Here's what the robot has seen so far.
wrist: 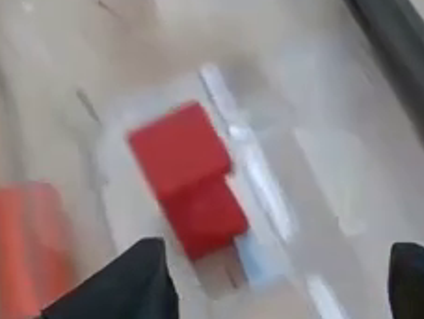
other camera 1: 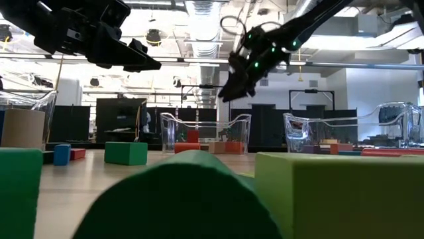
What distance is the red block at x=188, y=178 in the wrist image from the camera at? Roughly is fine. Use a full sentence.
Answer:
Along the camera's viewing axis, the red block at x=188, y=178 in the wrist image is 207mm out.
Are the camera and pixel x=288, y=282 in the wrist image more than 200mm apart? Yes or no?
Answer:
Yes.
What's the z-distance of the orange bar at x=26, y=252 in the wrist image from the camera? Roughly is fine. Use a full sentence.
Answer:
The orange bar at x=26, y=252 in the wrist image lies at roughly 242mm from the camera.
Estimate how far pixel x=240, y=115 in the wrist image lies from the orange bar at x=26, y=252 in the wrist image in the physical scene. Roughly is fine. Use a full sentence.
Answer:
The segment joining the orange bar at x=26, y=252 in the wrist image and pixel x=240, y=115 in the wrist image has a length of 117mm.
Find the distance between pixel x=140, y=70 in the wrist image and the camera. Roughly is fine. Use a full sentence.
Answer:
Seen from the camera, pixel x=140, y=70 in the wrist image lies at a depth of 317mm.
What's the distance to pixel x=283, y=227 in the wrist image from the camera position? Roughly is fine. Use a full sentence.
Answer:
From the look of it, pixel x=283, y=227 in the wrist image is 260mm from the camera.
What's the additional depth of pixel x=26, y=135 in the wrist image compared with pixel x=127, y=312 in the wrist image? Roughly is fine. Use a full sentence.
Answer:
The depth of pixel x=26, y=135 in the wrist image minus the depth of pixel x=127, y=312 in the wrist image comes out to 229mm.
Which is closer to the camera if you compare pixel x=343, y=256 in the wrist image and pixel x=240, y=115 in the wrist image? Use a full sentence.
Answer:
Of pixel x=343, y=256 in the wrist image and pixel x=240, y=115 in the wrist image, the camera is closer to pixel x=343, y=256 in the wrist image.
